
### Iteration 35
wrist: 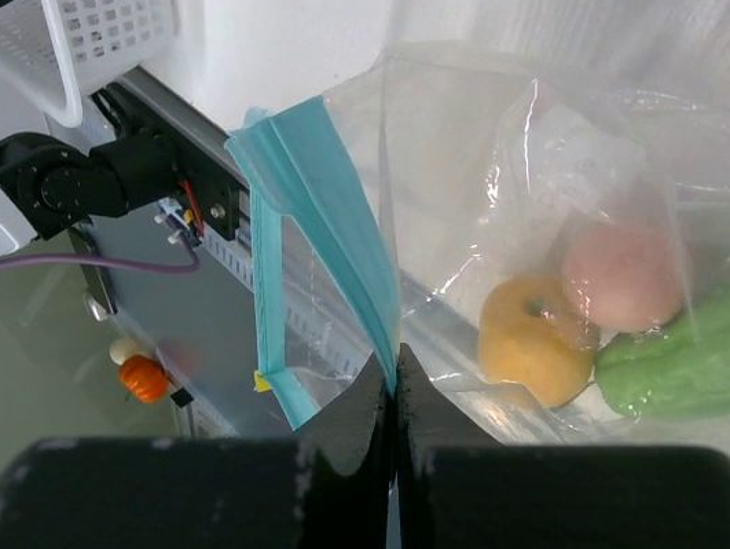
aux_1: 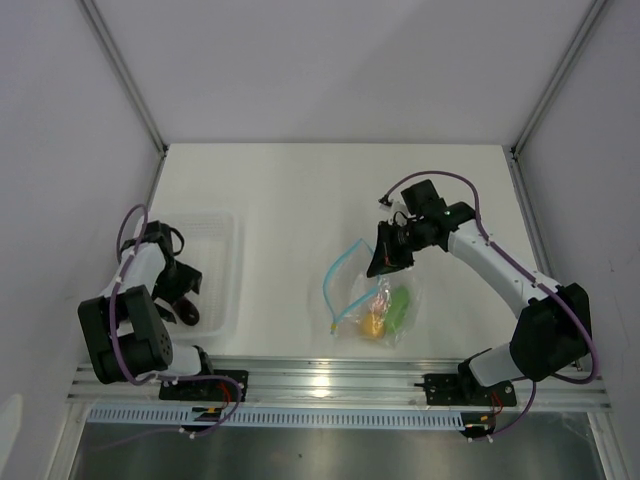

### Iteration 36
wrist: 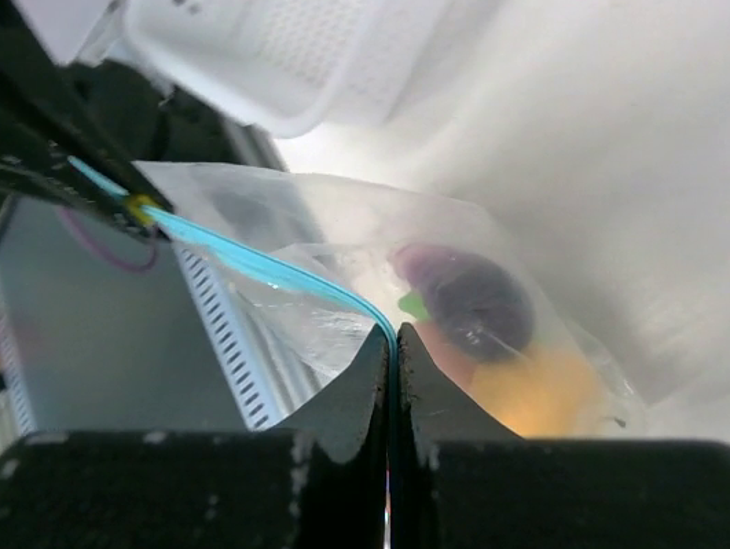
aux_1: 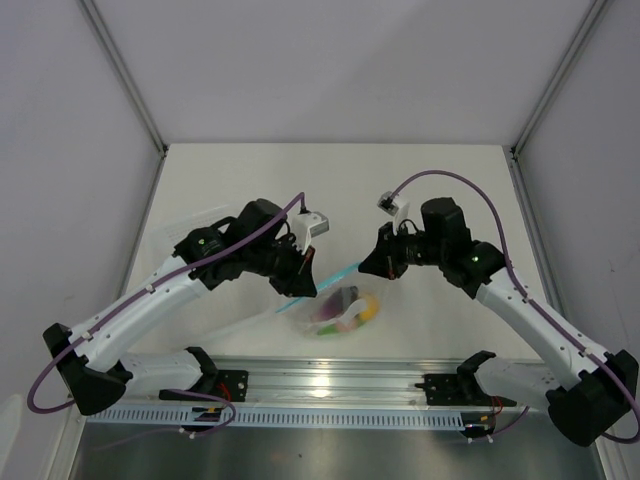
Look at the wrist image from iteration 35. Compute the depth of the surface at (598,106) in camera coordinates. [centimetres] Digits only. 24.4
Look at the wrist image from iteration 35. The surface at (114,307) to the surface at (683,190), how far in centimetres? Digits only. 87.0
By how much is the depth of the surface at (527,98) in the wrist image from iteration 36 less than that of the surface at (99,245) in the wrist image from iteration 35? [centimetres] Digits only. 45.1
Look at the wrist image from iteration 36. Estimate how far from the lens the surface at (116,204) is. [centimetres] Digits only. 20.2
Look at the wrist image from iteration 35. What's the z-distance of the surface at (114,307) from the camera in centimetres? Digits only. 90.1
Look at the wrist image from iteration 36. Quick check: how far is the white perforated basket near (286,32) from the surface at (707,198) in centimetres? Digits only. 38.7
